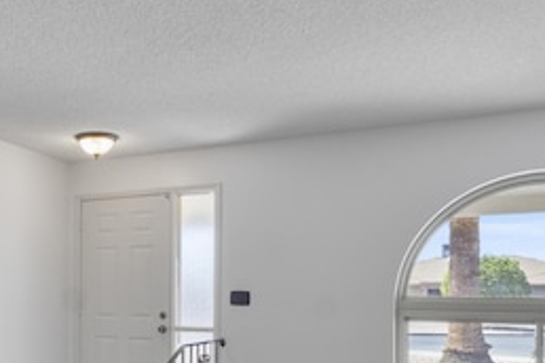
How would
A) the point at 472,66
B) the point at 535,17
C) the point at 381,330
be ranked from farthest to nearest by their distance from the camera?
the point at 381,330 → the point at 472,66 → the point at 535,17

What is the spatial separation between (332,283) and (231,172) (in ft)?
3.80

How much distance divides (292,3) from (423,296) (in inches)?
102

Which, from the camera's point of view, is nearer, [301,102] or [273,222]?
[301,102]

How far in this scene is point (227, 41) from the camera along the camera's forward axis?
10.1 feet

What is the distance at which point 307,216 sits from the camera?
4.79 meters

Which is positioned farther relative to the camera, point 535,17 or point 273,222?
point 273,222

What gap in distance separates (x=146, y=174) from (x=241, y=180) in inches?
32.6

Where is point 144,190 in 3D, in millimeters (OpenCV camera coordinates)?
(-1067, 78, 5183)

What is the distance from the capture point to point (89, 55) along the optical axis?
10.2ft

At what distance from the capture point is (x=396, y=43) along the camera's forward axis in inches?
129

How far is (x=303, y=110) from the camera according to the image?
4.26 metres

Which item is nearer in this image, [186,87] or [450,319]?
[186,87]

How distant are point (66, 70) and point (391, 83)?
1.79 m

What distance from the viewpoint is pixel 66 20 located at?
108 inches

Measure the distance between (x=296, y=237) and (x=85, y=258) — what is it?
6.16ft

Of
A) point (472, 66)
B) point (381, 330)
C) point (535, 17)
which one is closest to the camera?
point (535, 17)

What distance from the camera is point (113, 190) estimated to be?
5.26 m

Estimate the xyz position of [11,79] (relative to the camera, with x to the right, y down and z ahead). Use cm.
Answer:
(-143, -57, 335)

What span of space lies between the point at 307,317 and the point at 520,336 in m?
1.35

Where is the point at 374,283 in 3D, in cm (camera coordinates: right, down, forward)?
(68, 73, 457)

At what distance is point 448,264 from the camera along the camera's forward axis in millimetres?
4632

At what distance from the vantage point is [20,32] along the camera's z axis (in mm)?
2812
